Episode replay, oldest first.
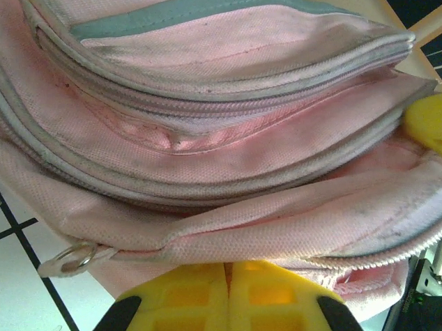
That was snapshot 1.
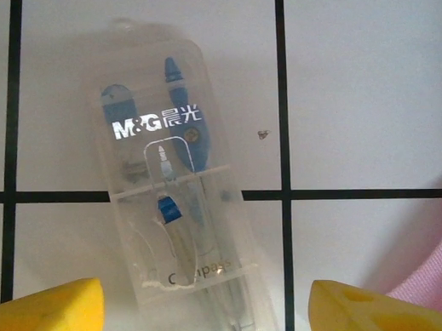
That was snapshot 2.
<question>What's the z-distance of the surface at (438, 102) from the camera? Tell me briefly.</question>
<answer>From the viewpoint of this photo, the surface at (438, 102) is 15.4 centimeters away.</answer>
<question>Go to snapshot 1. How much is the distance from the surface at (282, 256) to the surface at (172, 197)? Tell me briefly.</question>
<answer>The distance from the surface at (282, 256) to the surface at (172, 197) is 4.1 centimeters.</answer>
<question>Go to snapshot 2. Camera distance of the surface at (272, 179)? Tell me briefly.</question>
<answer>The range from the camera to the surface at (272, 179) is 13.2 centimeters.</answer>
